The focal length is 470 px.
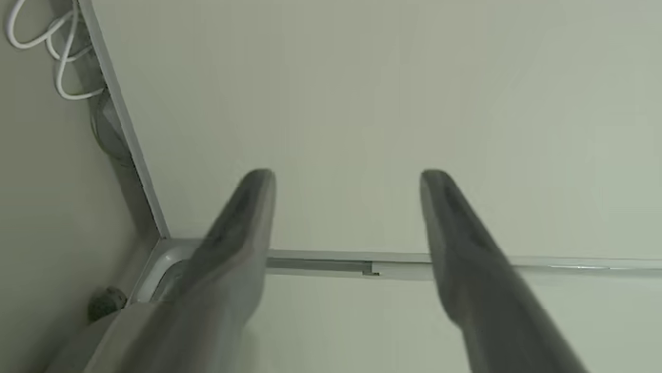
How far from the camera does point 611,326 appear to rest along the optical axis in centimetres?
94.4

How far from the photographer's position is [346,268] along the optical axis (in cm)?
98.7

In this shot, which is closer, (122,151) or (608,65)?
(608,65)

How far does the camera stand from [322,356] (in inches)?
45.63

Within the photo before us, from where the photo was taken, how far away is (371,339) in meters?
1.09

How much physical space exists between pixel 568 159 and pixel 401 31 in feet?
1.18

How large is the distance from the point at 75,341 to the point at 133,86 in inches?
15.61

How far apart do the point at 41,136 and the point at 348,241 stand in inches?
21.50

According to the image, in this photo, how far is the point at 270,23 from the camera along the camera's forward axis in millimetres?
675

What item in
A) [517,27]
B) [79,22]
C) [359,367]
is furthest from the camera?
[359,367]

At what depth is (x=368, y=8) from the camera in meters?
0.65

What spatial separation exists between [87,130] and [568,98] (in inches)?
31.59

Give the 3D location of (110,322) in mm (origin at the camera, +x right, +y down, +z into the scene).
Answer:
(-327, 201, 730)

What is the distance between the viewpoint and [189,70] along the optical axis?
0.74m

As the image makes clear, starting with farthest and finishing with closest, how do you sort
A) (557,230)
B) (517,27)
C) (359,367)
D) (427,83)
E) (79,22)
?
(359,367) → (557,230) → (79,22) → (427,83) → (517,27)

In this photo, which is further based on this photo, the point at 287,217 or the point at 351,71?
the point at 287,217

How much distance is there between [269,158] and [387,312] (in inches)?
17.62

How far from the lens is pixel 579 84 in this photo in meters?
0.67

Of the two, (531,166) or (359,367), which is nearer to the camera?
(531,166)

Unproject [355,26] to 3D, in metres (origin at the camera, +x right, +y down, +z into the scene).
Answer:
(0.037, -0.234, 0.663)

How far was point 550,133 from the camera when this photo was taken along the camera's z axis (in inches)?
28.71

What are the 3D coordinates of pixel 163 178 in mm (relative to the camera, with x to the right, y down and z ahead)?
(-308, -16, 887)

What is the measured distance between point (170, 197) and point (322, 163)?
31.1 cm
